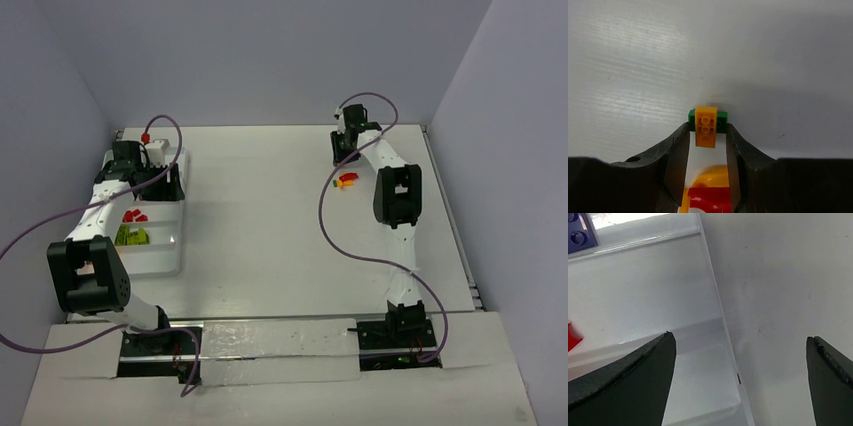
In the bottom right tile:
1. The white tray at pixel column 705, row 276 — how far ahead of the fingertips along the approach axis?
93 millimetres
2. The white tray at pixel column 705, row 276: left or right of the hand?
Left
